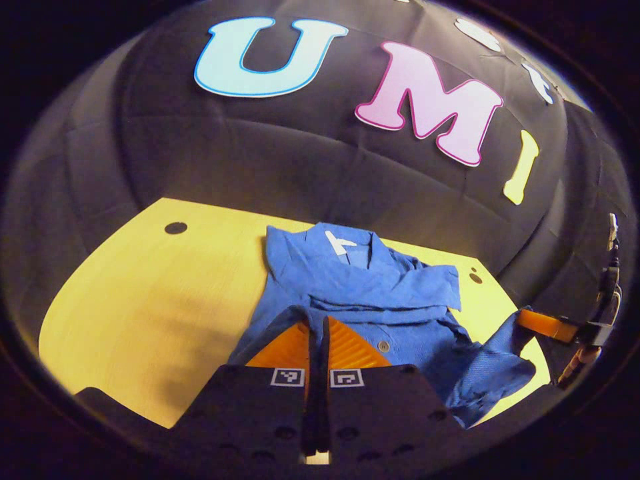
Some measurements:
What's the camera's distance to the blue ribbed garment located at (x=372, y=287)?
Approx. 13.5in
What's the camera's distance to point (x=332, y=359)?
Approx. 3.5in
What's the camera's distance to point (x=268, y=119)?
Approx. 15.5in
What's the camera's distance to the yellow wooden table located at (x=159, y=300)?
Approx. 9.4in
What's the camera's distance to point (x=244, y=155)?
Approx. 17.5in
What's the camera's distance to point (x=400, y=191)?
Approx. 20.7in
